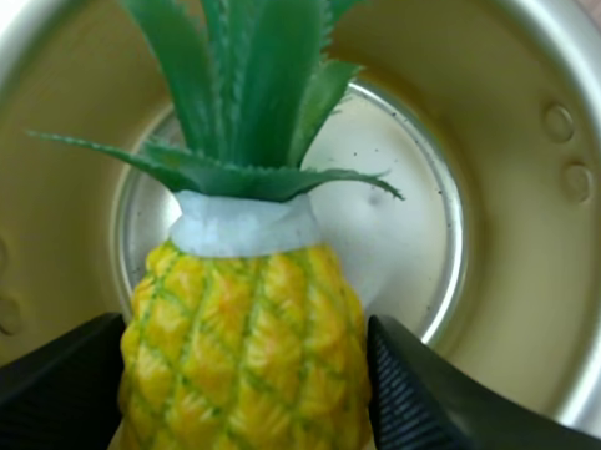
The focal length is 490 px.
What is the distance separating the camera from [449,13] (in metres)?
0.12

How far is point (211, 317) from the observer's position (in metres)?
0.09

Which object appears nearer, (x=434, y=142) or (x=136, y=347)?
(x=136, y=347)

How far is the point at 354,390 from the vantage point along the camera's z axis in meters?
0.10

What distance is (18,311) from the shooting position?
0.12 meters

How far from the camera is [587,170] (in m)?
0.11

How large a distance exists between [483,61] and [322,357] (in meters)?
0.09

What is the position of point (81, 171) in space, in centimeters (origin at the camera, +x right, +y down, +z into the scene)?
(-6.6, -1.6, 14.5)

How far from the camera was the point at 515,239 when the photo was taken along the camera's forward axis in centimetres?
14.1

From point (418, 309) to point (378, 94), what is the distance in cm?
7.6

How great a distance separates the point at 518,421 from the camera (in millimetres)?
68

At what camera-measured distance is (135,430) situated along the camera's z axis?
0.314ft

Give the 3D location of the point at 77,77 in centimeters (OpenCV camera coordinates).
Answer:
(-5.9, -3.9, 12.7)

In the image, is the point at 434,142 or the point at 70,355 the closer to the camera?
the point at 70,355

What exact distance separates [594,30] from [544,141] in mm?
29

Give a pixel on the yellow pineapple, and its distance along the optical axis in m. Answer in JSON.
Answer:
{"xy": [245, 387], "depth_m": 0.088}

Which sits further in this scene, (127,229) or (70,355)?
(127,229)

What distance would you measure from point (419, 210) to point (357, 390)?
0.08 m
